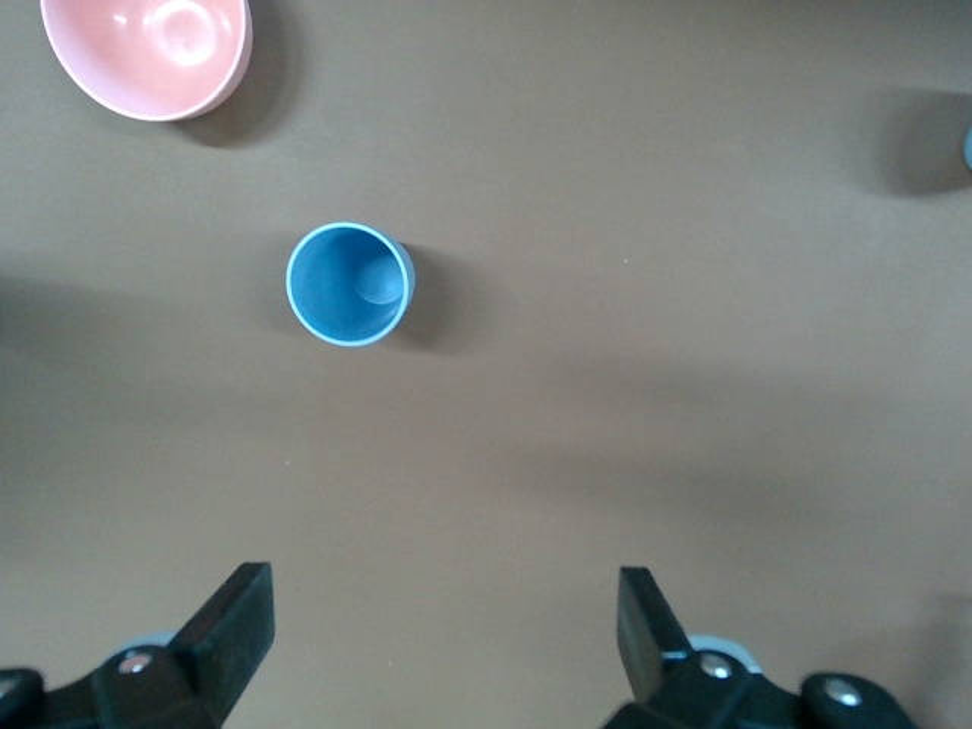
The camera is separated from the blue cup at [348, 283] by 18 inches.
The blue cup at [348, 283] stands 4 inches high.
